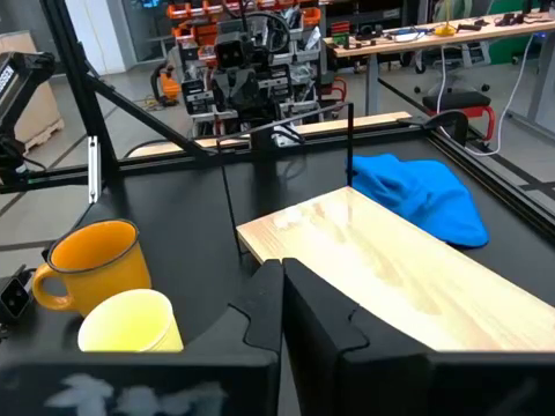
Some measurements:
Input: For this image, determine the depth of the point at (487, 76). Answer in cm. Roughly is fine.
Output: approx. 344 centimetres
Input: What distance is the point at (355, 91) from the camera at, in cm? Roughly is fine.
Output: approx. 321 centimetres
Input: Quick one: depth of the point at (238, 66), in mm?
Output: approx. 627 millimetres
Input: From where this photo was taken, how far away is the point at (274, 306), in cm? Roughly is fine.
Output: approx. 7 centimetres
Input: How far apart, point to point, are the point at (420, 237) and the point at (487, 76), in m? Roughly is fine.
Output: approx. 3.61 metres
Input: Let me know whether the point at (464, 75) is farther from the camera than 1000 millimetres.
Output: yes
